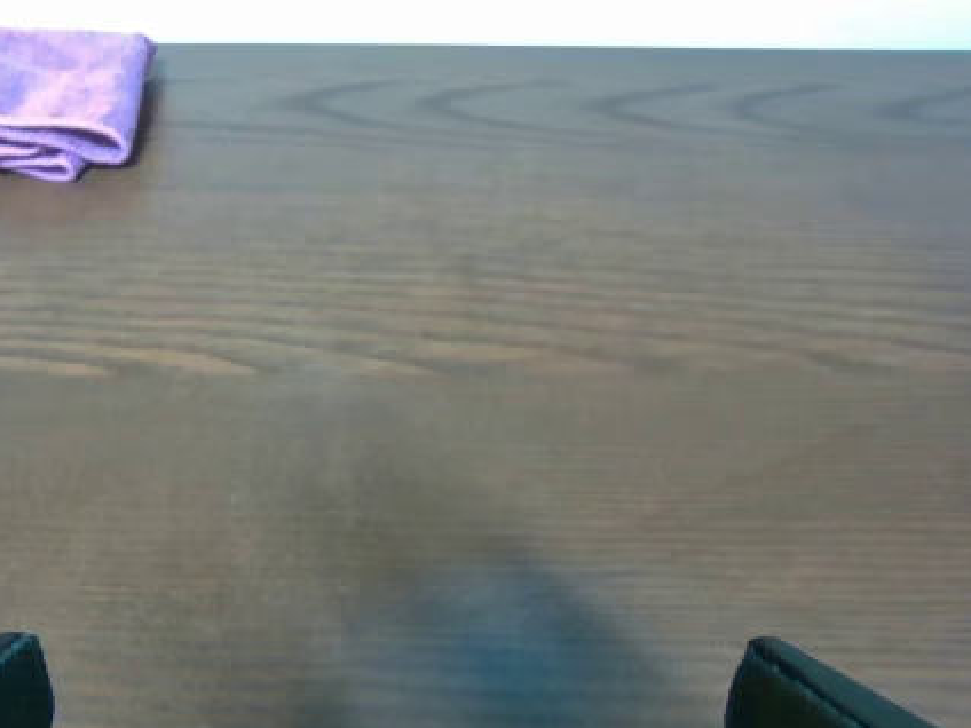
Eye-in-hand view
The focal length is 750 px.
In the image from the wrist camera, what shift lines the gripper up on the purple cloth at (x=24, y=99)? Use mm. left 199; up 49
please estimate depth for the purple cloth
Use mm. 407
